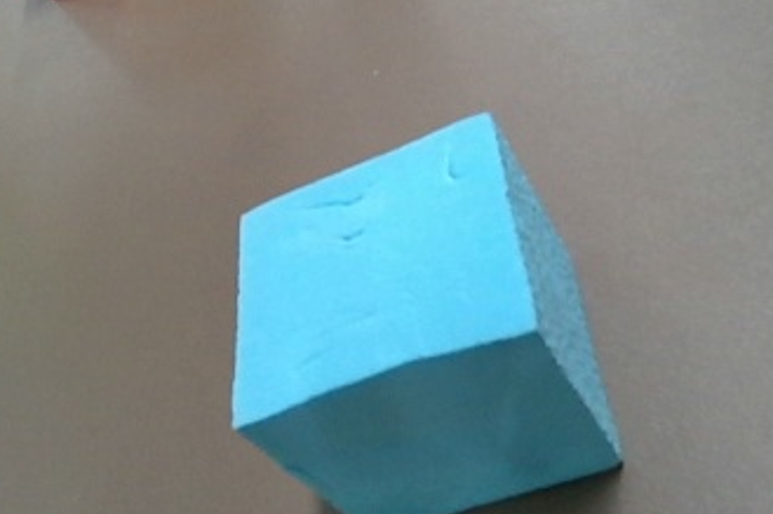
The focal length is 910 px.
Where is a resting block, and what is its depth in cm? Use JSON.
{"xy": [419, 376], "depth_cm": 16.8}
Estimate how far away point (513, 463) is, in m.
0.193
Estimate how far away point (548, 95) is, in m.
0.276
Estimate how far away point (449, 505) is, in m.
0.205
